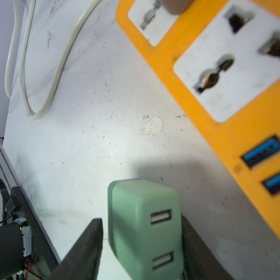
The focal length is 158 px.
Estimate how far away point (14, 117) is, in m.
0.343
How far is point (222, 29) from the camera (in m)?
0.062
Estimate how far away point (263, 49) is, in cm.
5.4
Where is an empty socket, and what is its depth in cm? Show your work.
Position in the image: (241, 63)
Opposite edges: (213, 19), (269, 86)
Apparent size = sqrt((269 - 213)^2 + (86 - 19)^2) = 87 px
Actual size ≈ 3.4 cm
Distance = focal length * actual size / apparent size = 158 * 3.4 / 87 = 6.2 cm
